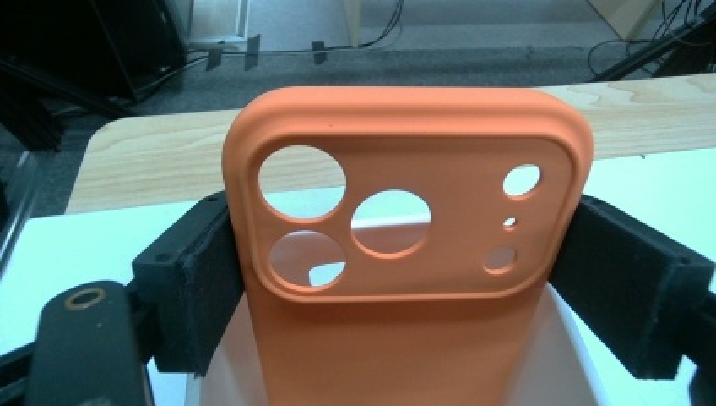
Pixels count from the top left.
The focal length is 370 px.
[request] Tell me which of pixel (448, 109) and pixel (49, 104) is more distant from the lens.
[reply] Pixel (49, 104).
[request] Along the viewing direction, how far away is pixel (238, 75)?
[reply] About 1297 millimetres.
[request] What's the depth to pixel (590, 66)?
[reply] About 1430 millimetres.
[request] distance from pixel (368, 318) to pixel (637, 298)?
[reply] About 50 millimetres.
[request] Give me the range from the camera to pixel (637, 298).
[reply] About 63 millimetres.
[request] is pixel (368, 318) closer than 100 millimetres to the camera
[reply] Yes.
